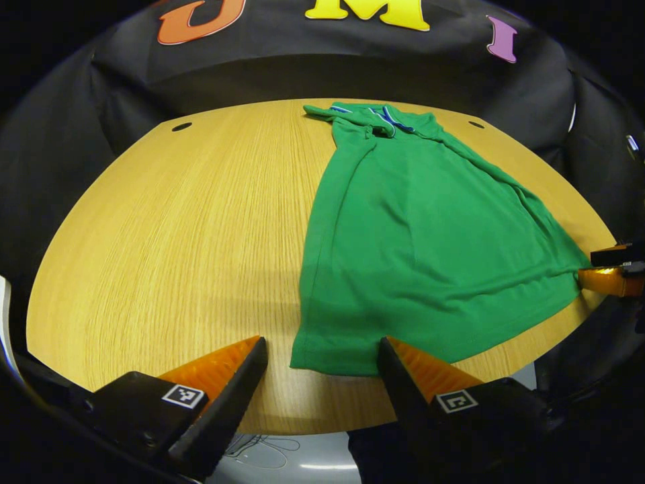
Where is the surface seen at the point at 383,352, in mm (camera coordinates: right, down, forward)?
(39, 81, 117)

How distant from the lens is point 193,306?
14.3 centimetres

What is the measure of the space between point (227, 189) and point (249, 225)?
75mm

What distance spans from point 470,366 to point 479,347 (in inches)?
0.73

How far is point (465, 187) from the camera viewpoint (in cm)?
23.1

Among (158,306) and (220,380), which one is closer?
(220,380)

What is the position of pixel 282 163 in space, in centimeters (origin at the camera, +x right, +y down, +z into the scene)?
(-5.2, -11.4, 25.7)

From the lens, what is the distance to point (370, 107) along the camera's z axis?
1.383ft

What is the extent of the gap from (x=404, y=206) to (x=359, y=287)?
112 mm

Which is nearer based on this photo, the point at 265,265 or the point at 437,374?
the point at 437,374

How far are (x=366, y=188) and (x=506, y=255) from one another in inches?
7.04

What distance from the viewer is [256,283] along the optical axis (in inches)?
6.26

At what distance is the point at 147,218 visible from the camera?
200 millimetres

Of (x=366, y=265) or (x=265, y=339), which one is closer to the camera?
(x=265, y=339)

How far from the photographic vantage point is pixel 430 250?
17.4 centimetres

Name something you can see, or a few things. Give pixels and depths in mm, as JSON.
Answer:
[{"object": "table", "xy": [184, 228], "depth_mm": 191}, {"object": "green shirt", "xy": [426, 235], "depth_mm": 184}]

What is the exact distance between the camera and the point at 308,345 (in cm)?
12.9

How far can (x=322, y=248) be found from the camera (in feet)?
0.57
